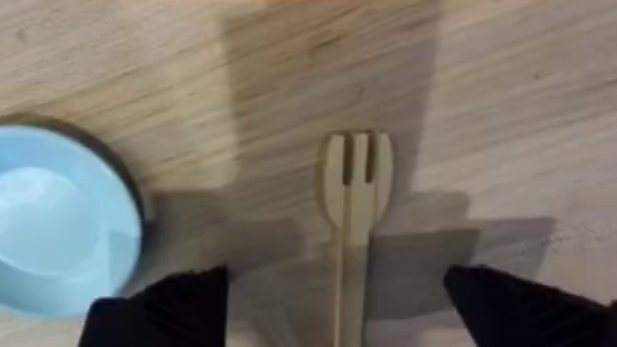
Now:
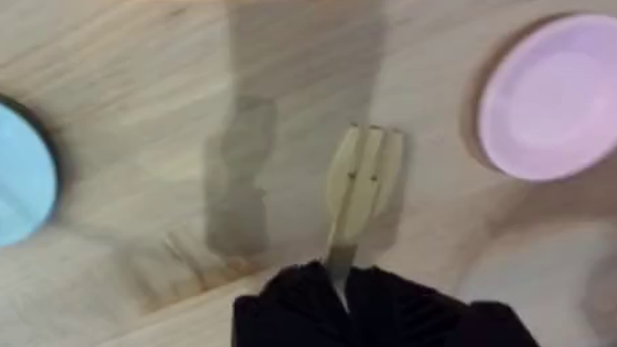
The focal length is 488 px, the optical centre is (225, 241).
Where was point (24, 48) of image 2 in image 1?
[121, 72]
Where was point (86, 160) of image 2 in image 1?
[178, 219]
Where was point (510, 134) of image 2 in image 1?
out of view
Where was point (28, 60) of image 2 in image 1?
[124, 88]
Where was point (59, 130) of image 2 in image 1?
[151, 180]
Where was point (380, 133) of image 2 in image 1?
moved
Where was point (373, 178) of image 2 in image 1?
moved
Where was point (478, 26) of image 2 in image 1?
out of view
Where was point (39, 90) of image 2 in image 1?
[132, 127]
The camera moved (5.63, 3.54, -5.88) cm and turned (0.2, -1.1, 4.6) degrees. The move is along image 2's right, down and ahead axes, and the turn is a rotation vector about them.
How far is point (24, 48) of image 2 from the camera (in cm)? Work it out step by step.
In image 1: (121, 72)
Lens distortion: small
With the camera's turn undone = (121, 72) rotated by (-0.2, 1.1, -4.6) degrees = (118, 83)
Disparity in x = 118 - 24 = 94 px
Pixels from centre = 118 - 225 = -107 px
Depth = (focal length * move right - pixels from centre * move ahead) / disparity = (488 * 5.63 - (-107) * (-5.88)) / 94 = (2747.44 - 629.16) / 94 = 2118.28 / 94 = 22.5 cm
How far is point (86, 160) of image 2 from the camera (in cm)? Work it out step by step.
In image 1: (178, 219)
Lens distortion: small
With the camera's turn undone = (178, 219) rotated by (-0.2, 1.1, -4.6) degrees = (186, 224)
Disparity in x = 186 - 86 = 100 px
Pixels from centre = 186 - 225 = -39 px
Depth = (focal length * move right - pixels from centre * move ahead) / disparity = (488 * 5.63 - (-39) * (-5.88)) / 100 = (2747.44 - 229.32) / 100 = 2518.12 / 100 = 25.2 cm
